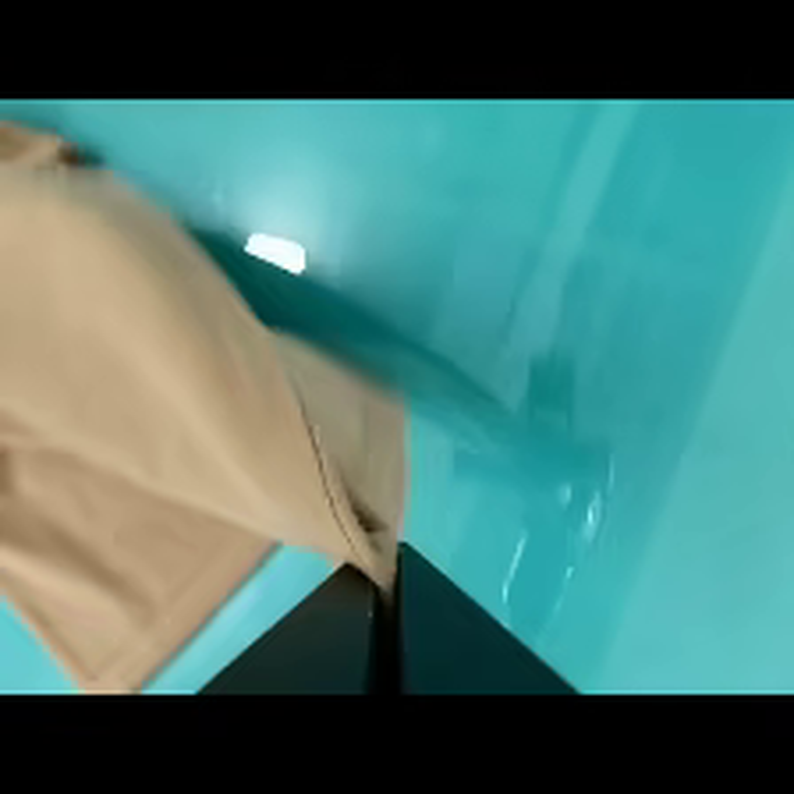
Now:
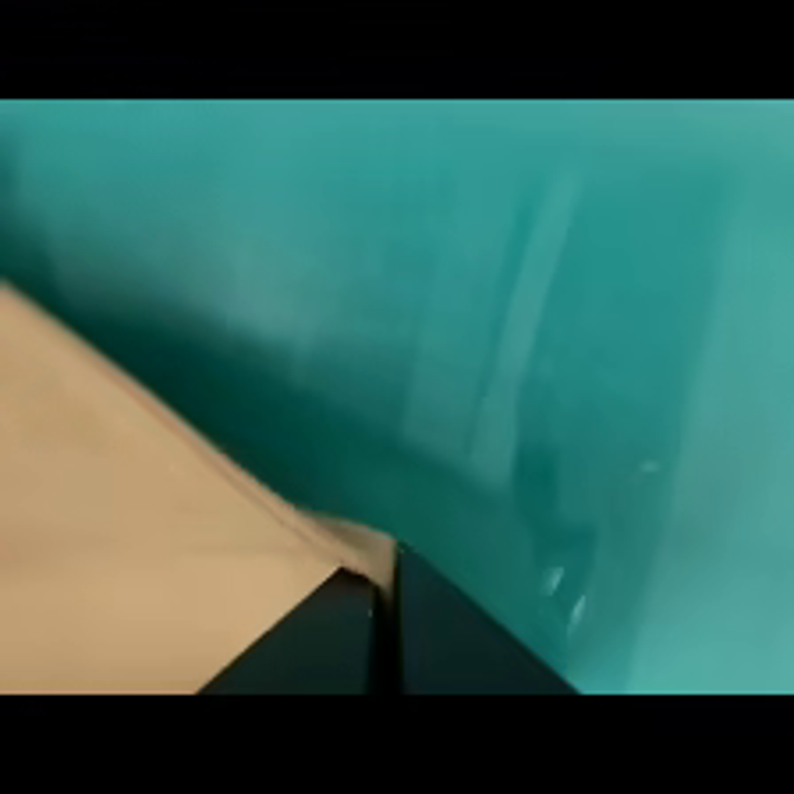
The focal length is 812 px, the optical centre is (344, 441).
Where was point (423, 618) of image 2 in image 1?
on the gripper
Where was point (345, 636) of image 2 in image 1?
on the gripper
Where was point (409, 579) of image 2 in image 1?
on the gripper
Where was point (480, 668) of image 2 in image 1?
on the gripper
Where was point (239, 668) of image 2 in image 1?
on the gripper
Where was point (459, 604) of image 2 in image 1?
on the gripper
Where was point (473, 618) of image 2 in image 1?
on the gripper
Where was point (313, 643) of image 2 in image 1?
on the gripper
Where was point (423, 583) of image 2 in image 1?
on the gripper
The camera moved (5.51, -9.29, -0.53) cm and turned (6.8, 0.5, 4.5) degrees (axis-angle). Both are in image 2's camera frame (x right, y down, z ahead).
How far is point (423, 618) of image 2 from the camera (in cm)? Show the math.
Match in image 1: it moves with the camera, so can't triangulate
Depth ≈ 12.9 cm
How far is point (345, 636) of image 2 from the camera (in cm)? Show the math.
Match in image 1: it moves with the camera, so can't triangulate
Depth ≈ 12.3 cm
